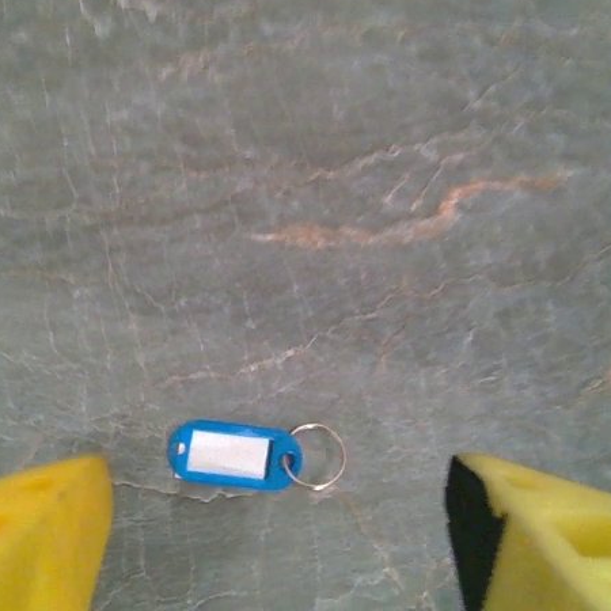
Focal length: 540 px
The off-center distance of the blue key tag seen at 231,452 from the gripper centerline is 1.5 cm to the left.
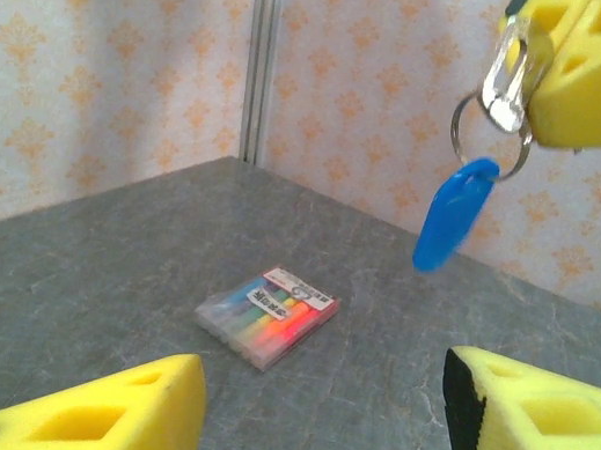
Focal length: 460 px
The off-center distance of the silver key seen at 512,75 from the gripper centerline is 4.3 cm to the right.
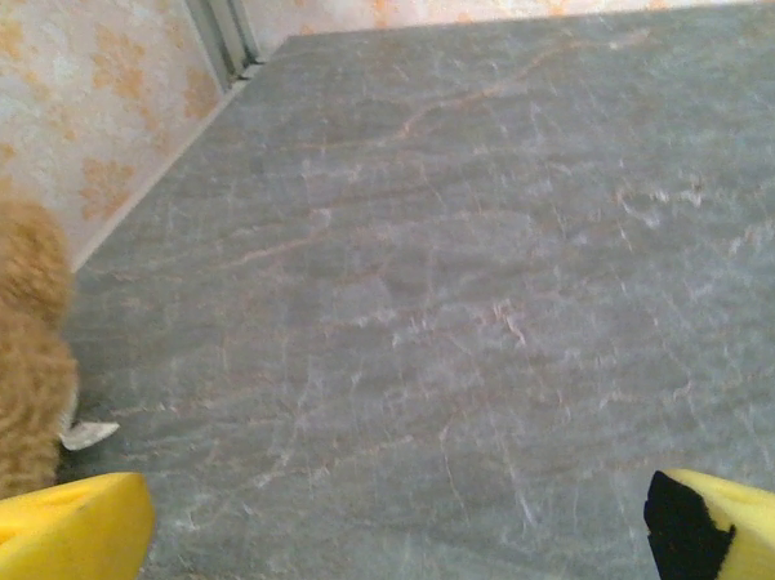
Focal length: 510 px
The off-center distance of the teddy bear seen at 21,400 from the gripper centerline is 11.8 cm to the left.
